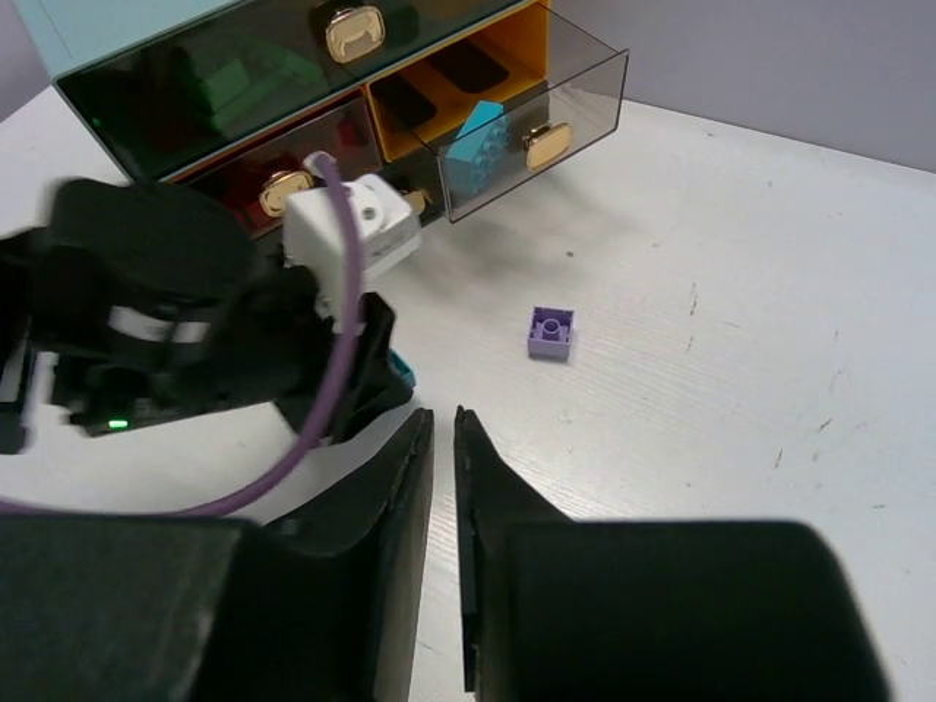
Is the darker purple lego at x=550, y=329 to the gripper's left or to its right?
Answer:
right
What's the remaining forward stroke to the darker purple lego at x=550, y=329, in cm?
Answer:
21.9
